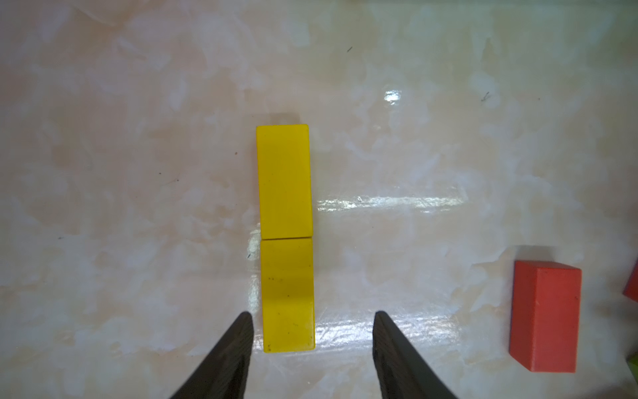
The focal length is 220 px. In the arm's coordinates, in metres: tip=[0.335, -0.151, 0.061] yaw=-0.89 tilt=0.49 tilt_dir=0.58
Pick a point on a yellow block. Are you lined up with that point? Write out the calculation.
Yellow block: pixel (288, 293)
Going straight down, the gripper lands at: (312, 290)
Error right in the picture ~ -0.014 m
Error up in the picture ~ -0.001 m
Picture right, in the arm's axes = (cos(yaw), sin(yaw)) = (cos(-0.89), sin(-0.89)) = (0.629, -0.777)
Picture up, in the arm's axes = (-sin(yaw), cos(yaw)) = (0.777, 0.629)
Move = error right * picture right + error up * picture up = -0.014 * (0.629, -0.777) + (-0.001) * (0.777, 0.629) = (-0.010, 0.010) m
Target = tip + move = (0.335, -0.151) + (-0.010, 0.010) = (0.325, -0.141) m
Length of the move = sqrt((-0.010)**2 + 0.010**2) = 0.014 m
Lined up (within 0.02 m)? 0.014 < 0.02, so yes
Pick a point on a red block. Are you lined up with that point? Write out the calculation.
Red block: pixel (545, 318)
Going straight down, the gripper lands at: (312, 290)
Error right in the picture ~ 0.139 m
Error up in the picture ~ -0.019 m
Picture right, in the arm's axes = (cos(yaw), sin(yaw)) = (cos(-0.89), sin(-0.89)) = (0.629, -0.777)
Picture up, in the arm's axes = (-sin(yaw), cos(yaw)) = (0.777, 0.629)
Move = error right * picture right + error up * picture up = 0.139 * (0.629, -0.777) + (-0.019) * (0.777, 0.629) = (0.073, -0.120) m
Target = tip + move = (0.335, -0.151) + (0.073, -0.120) = (0.408, -0.271) m
Length of the move = sqrt(0.073**2 + (-0.120)**2) = 0.140 m
Lined up (within 0.02 m)? 0.140 >= 0.02, so no
